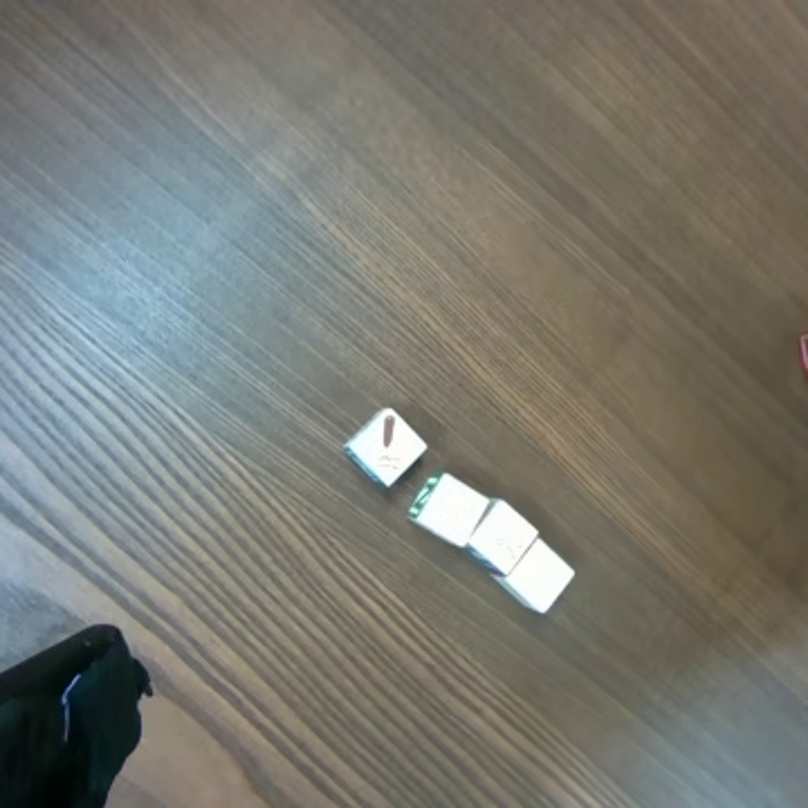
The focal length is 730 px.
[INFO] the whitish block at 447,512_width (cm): 3.5
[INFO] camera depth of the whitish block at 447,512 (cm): 38.9
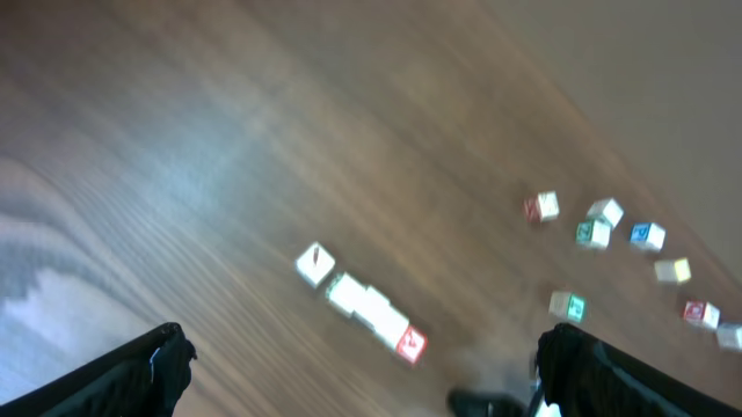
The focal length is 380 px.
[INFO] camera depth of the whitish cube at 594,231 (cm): 51.6
